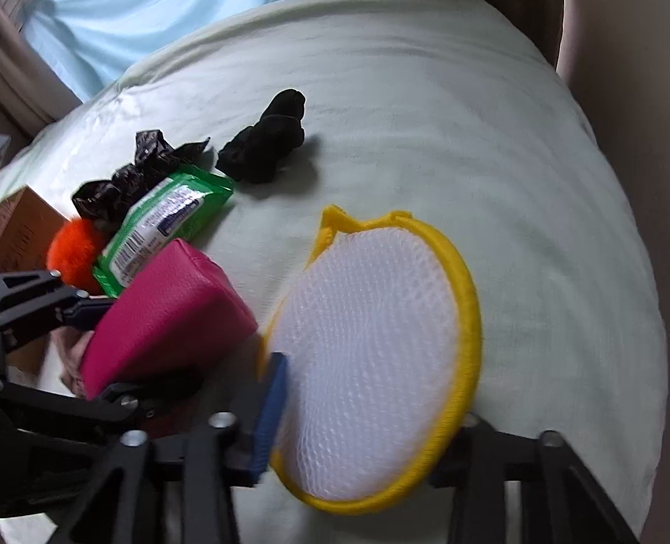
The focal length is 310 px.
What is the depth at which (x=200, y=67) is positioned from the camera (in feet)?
1.240

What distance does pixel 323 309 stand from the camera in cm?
10.3

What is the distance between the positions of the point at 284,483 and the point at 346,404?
0.131ft

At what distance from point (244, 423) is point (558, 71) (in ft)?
1.181

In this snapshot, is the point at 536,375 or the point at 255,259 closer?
the point at 536,375

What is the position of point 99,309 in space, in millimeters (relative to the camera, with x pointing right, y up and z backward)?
(-132, -20, -133)

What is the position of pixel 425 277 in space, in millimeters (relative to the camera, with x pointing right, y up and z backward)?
(24, -1, -79)

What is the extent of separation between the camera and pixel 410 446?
0.064 meters

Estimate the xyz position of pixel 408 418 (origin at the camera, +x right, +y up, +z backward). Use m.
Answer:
(0.018, -0.036, -0.068)

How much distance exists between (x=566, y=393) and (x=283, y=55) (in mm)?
407

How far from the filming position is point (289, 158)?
192mm

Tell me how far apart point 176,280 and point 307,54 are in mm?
304

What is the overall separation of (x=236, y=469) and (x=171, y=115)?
0.397 meters

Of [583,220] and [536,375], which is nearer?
[536,375]

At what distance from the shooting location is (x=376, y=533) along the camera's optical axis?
84 millimetres

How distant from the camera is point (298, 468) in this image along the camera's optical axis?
83 millimetres

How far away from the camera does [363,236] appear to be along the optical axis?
4.03 inches

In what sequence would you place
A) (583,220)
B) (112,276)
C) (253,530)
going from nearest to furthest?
(253,530)
(583,220)
(112,276)

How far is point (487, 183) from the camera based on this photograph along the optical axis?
0.472ft

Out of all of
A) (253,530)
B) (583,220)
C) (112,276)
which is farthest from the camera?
(112,276)

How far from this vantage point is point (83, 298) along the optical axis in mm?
126

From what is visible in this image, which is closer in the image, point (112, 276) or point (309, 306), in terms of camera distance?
point (309, 306)

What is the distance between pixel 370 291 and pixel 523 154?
0.457 feet
